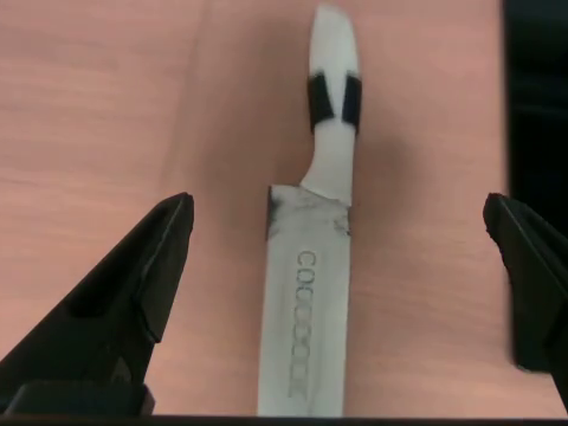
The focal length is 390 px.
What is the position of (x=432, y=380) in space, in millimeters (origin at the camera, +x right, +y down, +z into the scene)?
(70, 79, 178)

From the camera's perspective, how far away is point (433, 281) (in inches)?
7.36

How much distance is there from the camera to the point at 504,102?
8.31 inches

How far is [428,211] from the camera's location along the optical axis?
0.643 ft

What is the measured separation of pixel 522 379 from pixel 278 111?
185 millimetres

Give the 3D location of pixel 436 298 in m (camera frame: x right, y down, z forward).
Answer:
(0.075, 0.042, 0.185)

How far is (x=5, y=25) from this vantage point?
239 mm

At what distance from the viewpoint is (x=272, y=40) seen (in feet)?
0.755

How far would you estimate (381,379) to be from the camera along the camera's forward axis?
0.178 meters

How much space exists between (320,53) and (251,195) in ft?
0.294

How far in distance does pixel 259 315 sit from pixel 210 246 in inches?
1.64

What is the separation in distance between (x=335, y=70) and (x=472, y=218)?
0.108 metres

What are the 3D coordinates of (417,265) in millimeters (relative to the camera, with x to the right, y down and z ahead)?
(67, 26, 189)

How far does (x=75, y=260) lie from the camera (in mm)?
196

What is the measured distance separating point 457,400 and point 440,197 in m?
0.099

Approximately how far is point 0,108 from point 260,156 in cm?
14.5

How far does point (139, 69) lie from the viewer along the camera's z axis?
22.7cm

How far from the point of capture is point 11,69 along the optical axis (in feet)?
0.754
